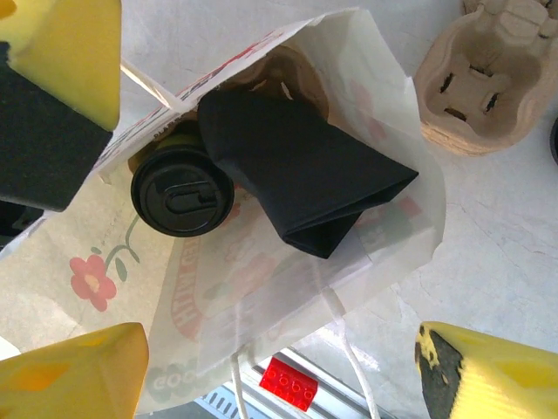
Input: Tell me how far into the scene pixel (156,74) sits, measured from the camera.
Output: roughly 431 millimetres
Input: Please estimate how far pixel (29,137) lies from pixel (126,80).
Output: roughly 411 millimetres
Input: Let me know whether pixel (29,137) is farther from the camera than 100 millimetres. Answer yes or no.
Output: no
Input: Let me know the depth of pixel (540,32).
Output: roughly 284 millimetres
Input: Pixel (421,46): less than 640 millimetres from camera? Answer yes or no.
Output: yes
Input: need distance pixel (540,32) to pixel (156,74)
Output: roughly 400 millimetres
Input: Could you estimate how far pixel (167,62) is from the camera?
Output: roughly 428 millimetres
